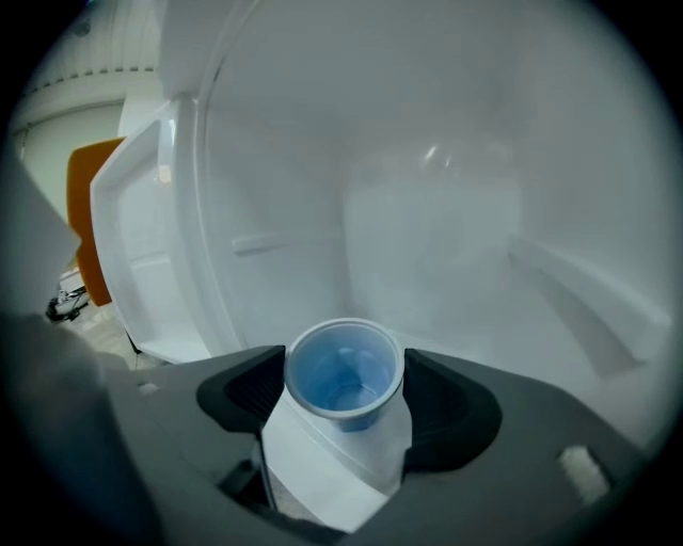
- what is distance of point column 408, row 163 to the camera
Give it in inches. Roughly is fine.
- It's about 16 inches away.
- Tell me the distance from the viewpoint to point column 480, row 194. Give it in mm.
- The depth is 308 millimetres.
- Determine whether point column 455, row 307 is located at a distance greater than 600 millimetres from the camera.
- no
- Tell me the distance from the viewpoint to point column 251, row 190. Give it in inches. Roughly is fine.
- It's about 16 inches away.
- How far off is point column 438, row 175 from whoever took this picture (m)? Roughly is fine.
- Somewhere near 0.36 metres.
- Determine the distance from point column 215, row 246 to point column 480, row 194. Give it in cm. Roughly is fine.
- Looks like 70 centimetres.
